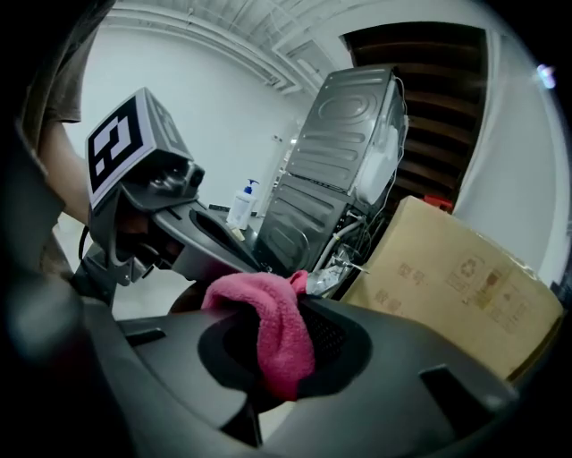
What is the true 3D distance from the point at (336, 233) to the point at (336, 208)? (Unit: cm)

11.1 centimetres

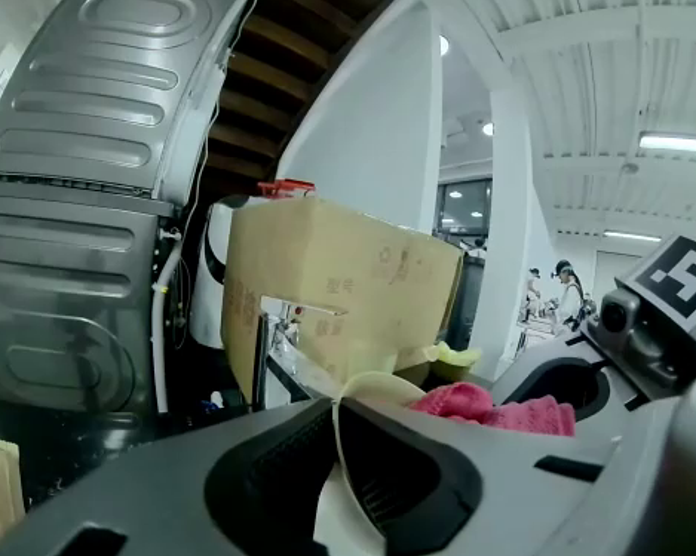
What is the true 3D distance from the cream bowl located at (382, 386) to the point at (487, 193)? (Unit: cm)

537.9 centimetres

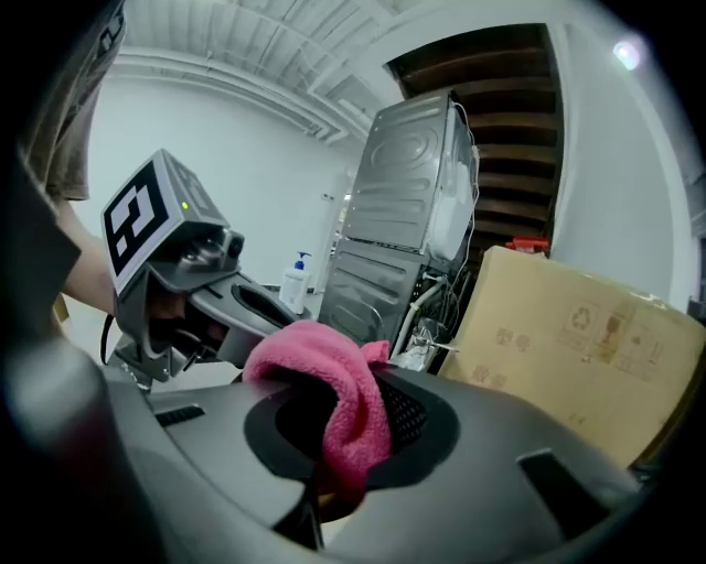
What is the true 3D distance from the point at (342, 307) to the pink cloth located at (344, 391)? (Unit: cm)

76.9 centimetres

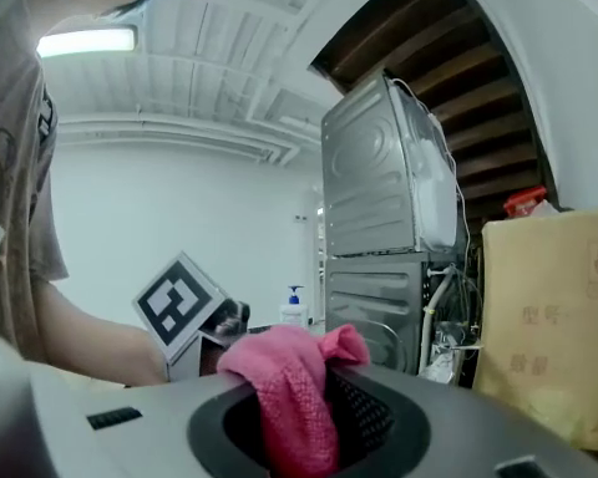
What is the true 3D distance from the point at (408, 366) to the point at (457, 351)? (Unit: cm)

45.8 centimetres

